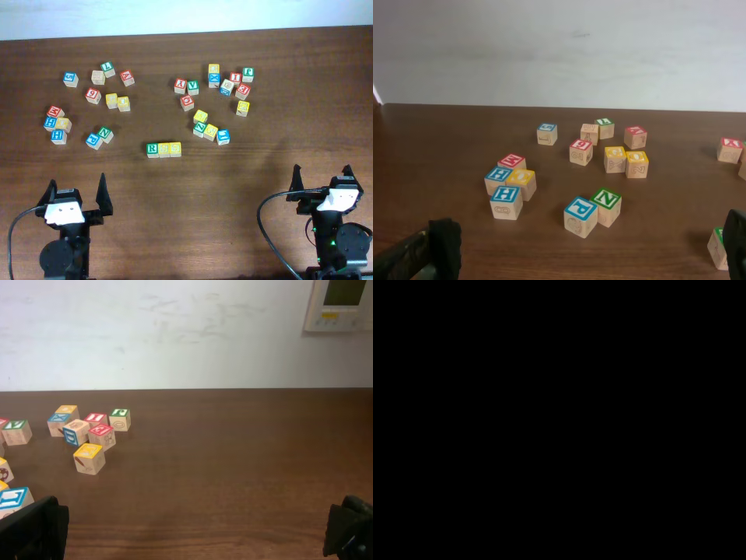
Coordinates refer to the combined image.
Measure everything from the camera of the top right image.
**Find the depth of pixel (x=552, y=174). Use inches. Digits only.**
15.7

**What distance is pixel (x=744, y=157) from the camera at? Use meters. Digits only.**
0.384

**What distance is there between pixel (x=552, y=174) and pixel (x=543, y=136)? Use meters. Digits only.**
0.099

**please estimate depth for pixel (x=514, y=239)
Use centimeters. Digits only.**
29.8

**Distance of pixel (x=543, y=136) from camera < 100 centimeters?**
Yep.

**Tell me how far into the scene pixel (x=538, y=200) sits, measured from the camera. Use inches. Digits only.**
13.8

